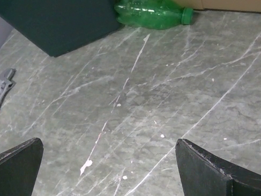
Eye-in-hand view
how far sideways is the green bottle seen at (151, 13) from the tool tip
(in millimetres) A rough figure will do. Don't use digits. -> Right by seventy-four millimetres.
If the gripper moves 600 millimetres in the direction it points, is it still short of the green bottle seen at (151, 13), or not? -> No.
